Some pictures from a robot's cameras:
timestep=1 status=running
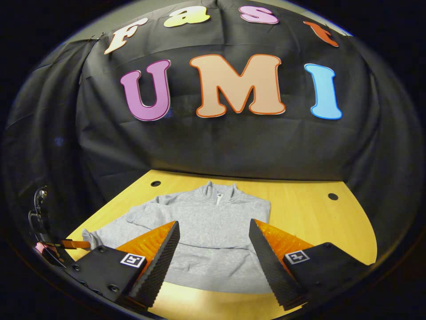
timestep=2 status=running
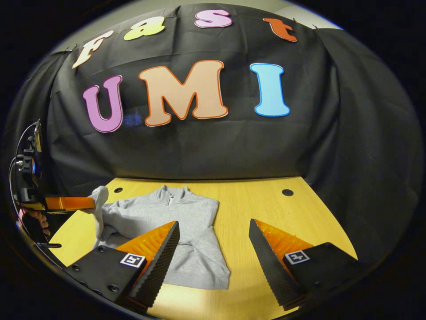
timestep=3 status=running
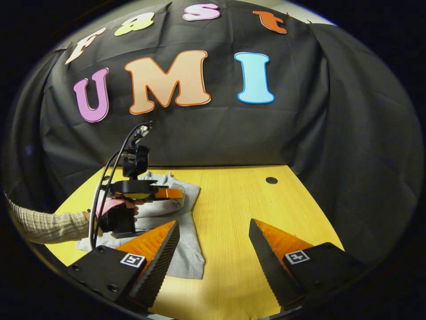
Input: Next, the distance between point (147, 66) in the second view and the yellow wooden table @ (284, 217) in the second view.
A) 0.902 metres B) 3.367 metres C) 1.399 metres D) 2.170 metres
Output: A
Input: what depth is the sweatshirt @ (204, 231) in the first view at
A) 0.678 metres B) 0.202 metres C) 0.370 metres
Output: C
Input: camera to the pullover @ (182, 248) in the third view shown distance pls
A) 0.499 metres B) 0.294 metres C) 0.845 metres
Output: B
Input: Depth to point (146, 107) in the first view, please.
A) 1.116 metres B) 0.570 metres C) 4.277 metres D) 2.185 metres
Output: B
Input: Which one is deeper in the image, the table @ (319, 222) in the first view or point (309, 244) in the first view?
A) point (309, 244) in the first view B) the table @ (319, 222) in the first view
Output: B
